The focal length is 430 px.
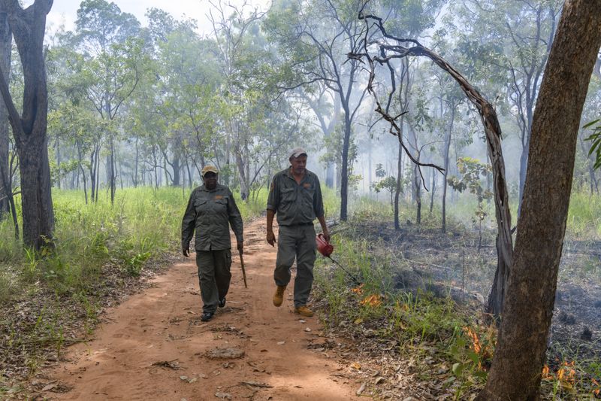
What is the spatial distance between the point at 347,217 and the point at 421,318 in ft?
31.4

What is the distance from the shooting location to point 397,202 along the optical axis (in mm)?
12281

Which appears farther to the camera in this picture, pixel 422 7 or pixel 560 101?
pixel 422 7

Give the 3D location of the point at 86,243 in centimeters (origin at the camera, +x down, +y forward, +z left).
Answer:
(76, 752, 377)

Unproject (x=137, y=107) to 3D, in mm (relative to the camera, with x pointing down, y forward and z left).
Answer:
(-5033, 23203, 8859)

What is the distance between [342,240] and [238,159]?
10.5 metres

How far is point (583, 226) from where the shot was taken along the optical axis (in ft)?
36.0

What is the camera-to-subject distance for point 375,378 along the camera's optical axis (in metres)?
3.83

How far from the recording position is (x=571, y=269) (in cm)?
761

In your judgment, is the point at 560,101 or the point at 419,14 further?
the point at 419,14

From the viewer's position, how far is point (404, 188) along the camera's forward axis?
24.5 meters

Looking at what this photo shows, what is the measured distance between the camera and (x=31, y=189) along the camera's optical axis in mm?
7312

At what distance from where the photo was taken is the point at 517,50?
12.6 metres

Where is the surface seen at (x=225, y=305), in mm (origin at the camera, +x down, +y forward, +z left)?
(1496, 6102, 1071)

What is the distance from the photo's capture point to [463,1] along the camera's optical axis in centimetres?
1819

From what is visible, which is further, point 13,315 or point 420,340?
point 13,315

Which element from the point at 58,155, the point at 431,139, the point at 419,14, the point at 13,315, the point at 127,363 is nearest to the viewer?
the point at 127,363

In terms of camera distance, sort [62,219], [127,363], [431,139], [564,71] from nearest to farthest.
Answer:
[564,71]
[127,363]
[62,219]
[431,139]

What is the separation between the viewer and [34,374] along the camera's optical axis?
12.7 ft

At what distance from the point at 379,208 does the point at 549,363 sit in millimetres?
13266

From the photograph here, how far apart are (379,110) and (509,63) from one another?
467 inches

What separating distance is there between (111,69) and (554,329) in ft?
52.9

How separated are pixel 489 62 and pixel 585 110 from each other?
13.5m
